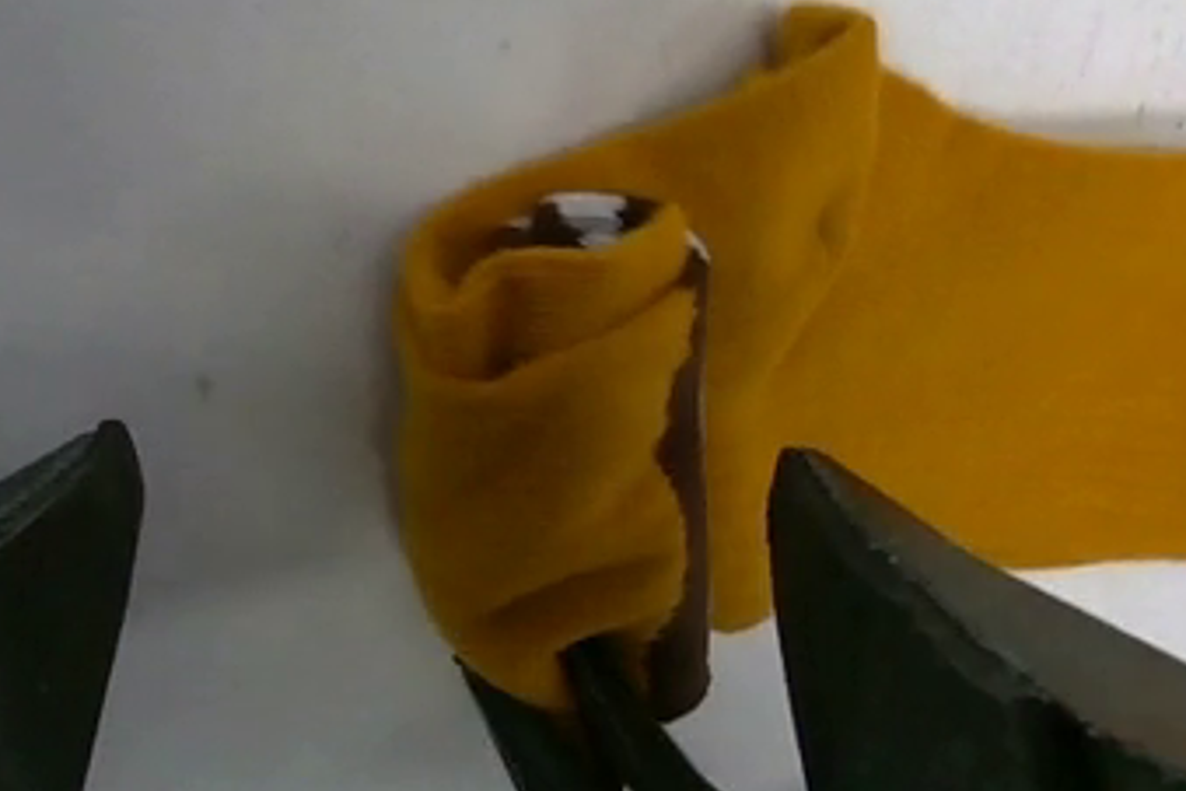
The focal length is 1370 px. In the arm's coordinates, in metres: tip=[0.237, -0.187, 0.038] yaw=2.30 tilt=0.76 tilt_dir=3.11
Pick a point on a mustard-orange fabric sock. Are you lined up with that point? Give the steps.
Mustard-orange fabric sock: pixel (1089, 355)
Spot straight below the gripper: (327, 375)
Error right in the picture: about 0.149 m
Error up in the picture: about -0.026 m
Picture right, in the arm's axes = (cos(yaw), sin(yaw)) = (cos(2.30), sin(2.30)) = (-0.666, 0.746)
Picture up, in the arm's axes = (-sin(yaw), cos(yaw)) = (-0.746, -0.666)
Move = error right * picture right + error up * picture up = 0.149 * (-0.666, 0.746) + (-0.026) * (-0.746, -0.666) = (-0.080, 0.128) m
Target = tip + move = (0.237, -0.187) + (-0.080, 0.128) = (0.157, -0.059) m
Length of the move = sqrt((-0.080)^2 + 0.128^2) = 0.151 m
Lined up (within 0.02 m)? 0.151 >= 0.02, so no
